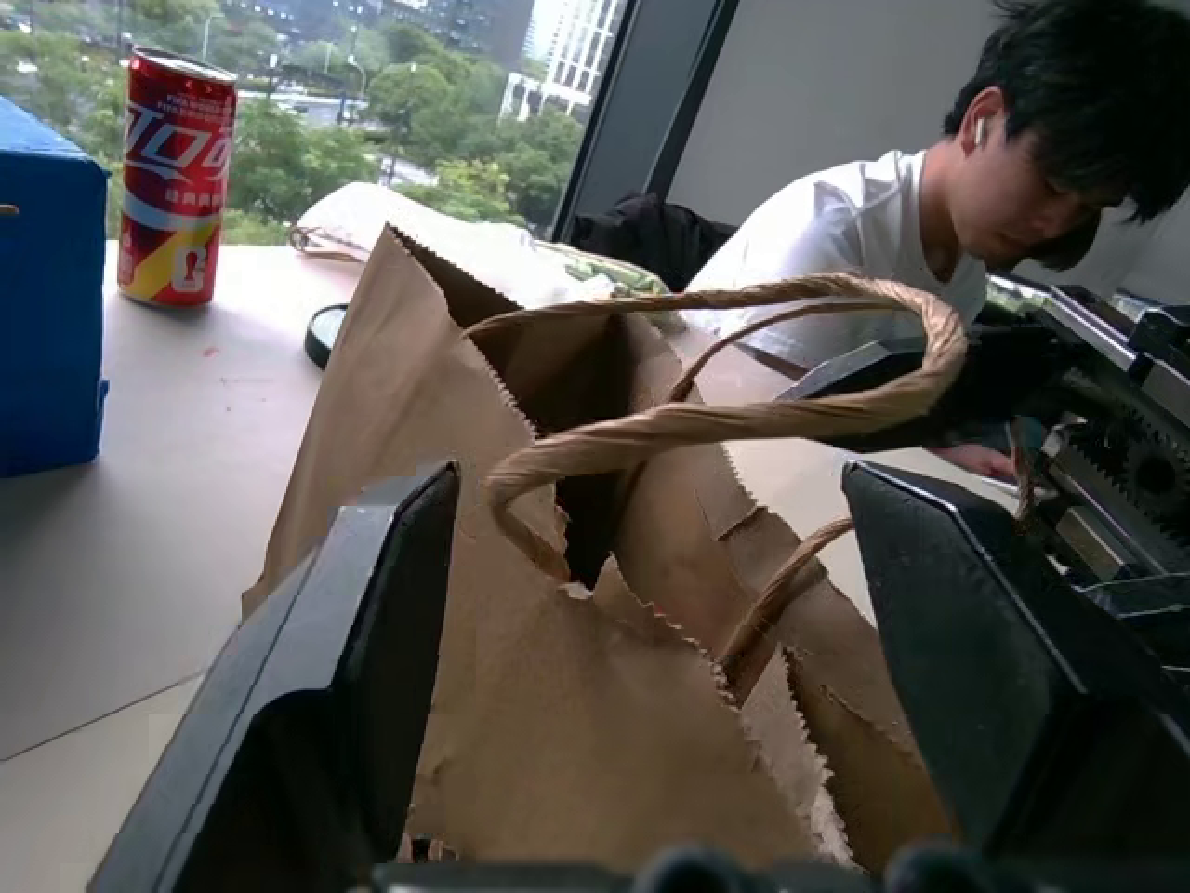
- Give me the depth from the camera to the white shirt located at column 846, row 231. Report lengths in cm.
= 88.3
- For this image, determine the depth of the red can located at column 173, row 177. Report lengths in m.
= 0.416
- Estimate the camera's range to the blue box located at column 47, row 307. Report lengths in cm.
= 26.1
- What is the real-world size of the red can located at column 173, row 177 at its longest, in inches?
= 5.6
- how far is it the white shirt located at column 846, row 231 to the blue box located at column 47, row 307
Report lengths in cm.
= 82.9
